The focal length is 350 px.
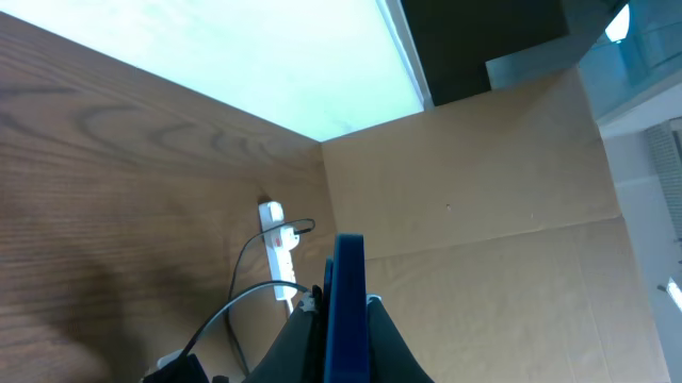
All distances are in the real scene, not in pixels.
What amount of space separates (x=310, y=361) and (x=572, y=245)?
1001 millimetres

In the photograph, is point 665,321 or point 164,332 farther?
point 665,321

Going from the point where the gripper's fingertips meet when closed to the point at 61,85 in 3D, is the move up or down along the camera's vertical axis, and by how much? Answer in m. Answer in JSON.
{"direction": "up", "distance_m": 0.158}

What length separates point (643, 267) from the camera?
9.115ft

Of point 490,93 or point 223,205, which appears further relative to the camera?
point 490,93

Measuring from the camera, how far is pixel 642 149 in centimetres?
278.4

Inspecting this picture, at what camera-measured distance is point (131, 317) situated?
417 mm

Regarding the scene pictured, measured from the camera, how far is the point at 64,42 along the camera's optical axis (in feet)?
1.360

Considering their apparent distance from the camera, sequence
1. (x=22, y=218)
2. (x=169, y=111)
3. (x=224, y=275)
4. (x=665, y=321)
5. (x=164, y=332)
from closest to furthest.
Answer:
(x=22, y=218), (x=164, y=332), (x=169, y=111), (x=224, y=275), (x=665, y=321)

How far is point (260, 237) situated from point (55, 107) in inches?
16.11

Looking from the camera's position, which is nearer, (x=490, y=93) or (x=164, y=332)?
(x=164, y=332)

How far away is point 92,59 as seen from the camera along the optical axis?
0.445 m

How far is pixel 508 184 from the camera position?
931 millimetres

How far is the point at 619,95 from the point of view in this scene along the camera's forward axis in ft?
9.095

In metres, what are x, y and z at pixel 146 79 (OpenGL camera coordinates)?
(-0.301, 0.172, -0.524)

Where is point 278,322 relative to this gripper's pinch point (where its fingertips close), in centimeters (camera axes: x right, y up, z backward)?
(-13.3, -23.6, -61.6)

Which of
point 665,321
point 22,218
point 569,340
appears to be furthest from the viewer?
point 665,321

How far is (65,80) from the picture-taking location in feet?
1.332

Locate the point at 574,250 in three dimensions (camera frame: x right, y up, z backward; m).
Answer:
(0.586, -0.149, -0.870)

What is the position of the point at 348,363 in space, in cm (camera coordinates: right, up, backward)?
(0.1, -3.3, -6.6)

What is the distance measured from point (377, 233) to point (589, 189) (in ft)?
1.864

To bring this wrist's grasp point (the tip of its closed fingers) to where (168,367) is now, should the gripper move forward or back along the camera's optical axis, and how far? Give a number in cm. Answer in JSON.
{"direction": "forward", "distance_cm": 24.8}

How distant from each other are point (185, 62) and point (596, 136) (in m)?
0.936

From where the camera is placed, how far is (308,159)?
1043 mm

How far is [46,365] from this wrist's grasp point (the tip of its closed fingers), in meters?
0.391

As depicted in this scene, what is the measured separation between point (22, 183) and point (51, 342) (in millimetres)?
160

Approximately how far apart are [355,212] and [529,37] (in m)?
0.663
